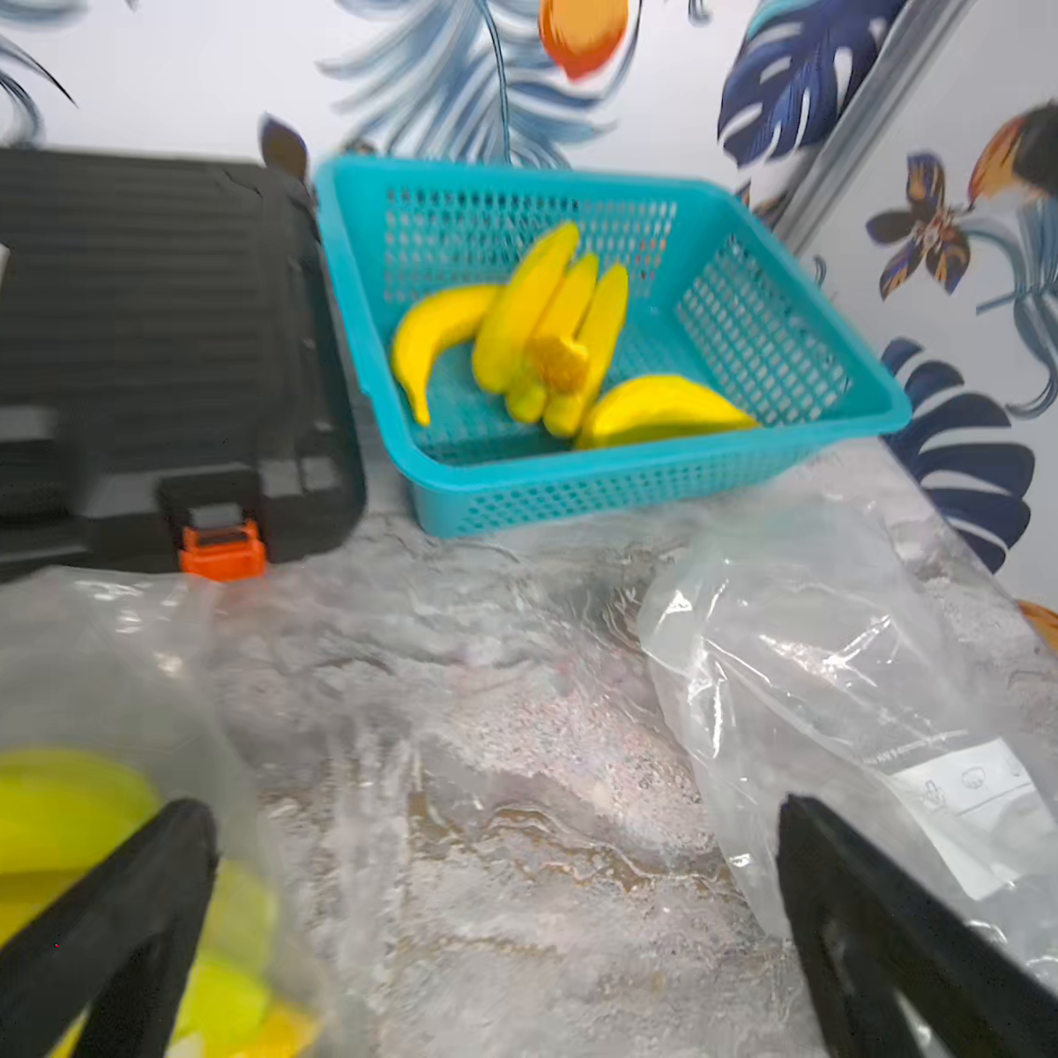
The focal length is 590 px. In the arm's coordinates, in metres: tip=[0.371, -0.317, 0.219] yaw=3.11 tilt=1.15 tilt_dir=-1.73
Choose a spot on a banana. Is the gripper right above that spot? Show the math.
Banana: at (443, 321)
Going straight down, the gripper lands at: (378, 933)
Error right in the picture ≈ 0.004 m
Error up in the picture ≈ 0.348 m
Picture right, in the arm's axes = (cos(yaw), sin(yaw)) = (cos(3.11), sin(3.11)) = (-1.000, 0.032)
Picture up, in the arm's axes = (-sin(yaw), cos(yaw)) = (-0.032, -1.000)
Move = error right × picture right + error up × picture up = 0.004 × (-1.000, 0.032) + 0.348 × (-0.032, -1.000) = (-0.015, -0.348) m
Target = tip + move = (0.371, -0.317) + (-0.015, -0.348) = (0.356, -0.665) m
Length of the move = √((-0.015)² + (-0.348)²) = 0.348 m
Lined up (within 0.02 m)? 0.348 ≥ 0.02, so no
